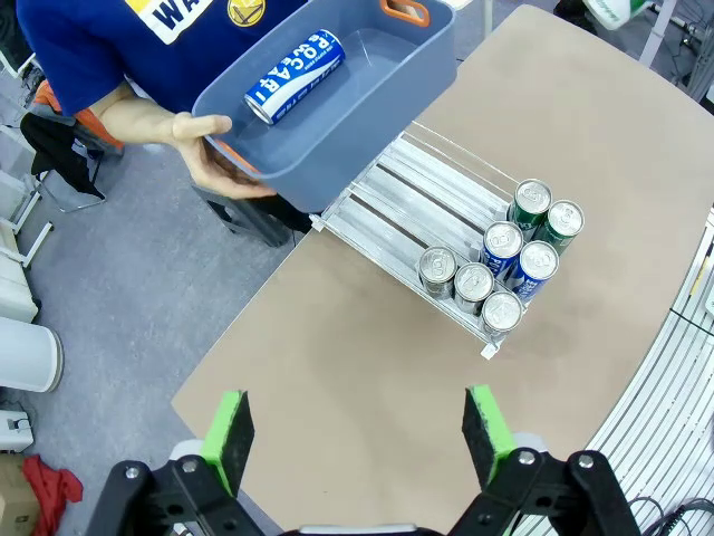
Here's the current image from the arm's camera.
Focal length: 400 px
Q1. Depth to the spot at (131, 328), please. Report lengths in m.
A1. About 1.756 m.

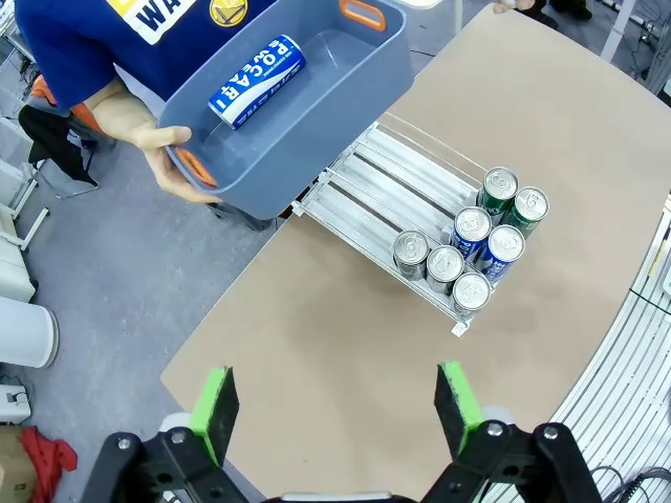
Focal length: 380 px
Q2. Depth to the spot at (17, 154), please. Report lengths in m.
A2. About 2.356 m.

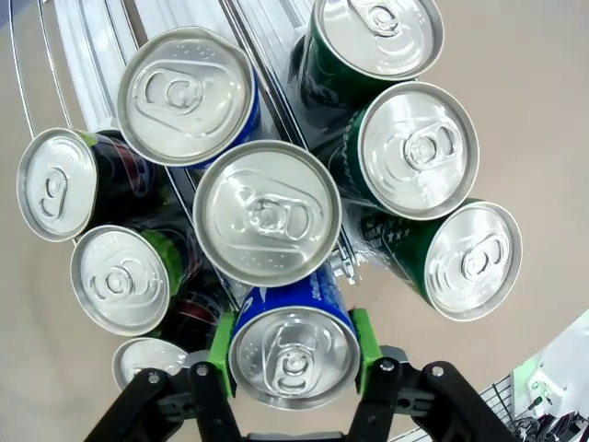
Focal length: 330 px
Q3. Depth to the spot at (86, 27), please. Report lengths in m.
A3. About 0.212 m.

